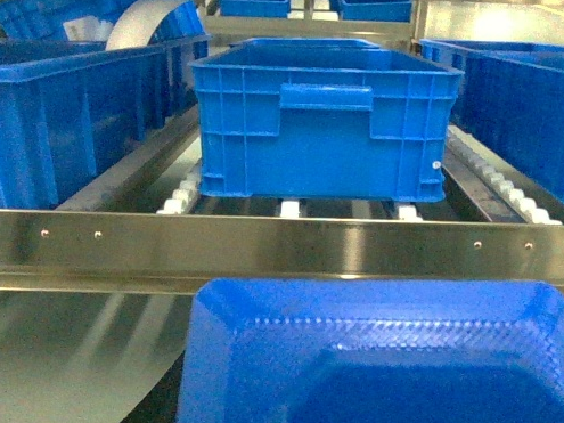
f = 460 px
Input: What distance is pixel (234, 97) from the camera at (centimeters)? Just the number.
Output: 52.9
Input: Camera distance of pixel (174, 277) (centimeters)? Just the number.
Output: 52.5
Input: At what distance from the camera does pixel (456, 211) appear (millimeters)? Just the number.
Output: 585
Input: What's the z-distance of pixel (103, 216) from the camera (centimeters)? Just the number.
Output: 49.5
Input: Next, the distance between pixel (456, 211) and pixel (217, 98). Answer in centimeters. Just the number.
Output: 33.2
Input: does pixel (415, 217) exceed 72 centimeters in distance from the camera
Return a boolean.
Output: False
